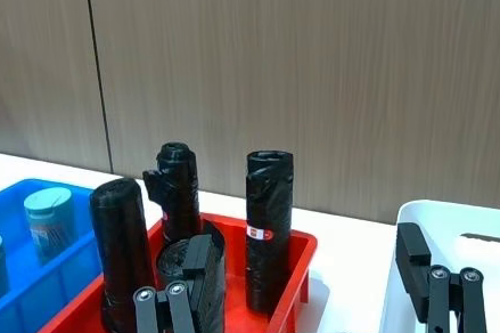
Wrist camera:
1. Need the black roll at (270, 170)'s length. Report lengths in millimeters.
About 162 mm, I think.
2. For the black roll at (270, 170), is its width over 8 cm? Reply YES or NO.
NO
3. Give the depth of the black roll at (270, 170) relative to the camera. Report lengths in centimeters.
The camera is 41.9 cm from the black roll at (270, 170).
